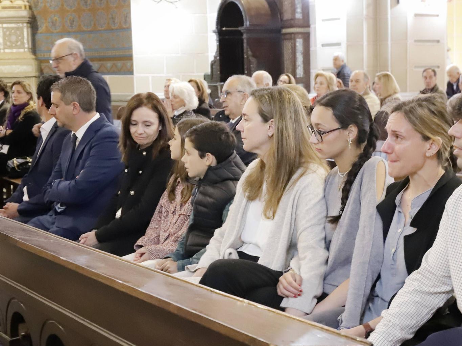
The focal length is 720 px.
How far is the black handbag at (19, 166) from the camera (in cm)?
591.8
